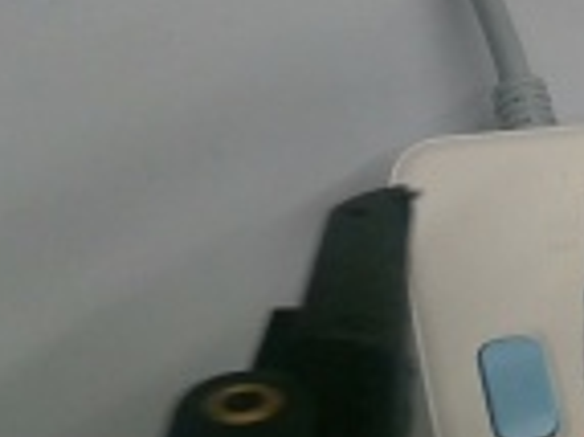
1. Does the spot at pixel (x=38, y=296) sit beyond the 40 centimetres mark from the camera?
no
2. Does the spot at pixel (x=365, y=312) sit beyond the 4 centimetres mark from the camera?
yes
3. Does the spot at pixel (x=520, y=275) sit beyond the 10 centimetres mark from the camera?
yes
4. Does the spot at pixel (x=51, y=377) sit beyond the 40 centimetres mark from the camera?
no
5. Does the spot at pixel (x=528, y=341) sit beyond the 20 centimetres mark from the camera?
no
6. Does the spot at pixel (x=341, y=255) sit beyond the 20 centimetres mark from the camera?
no
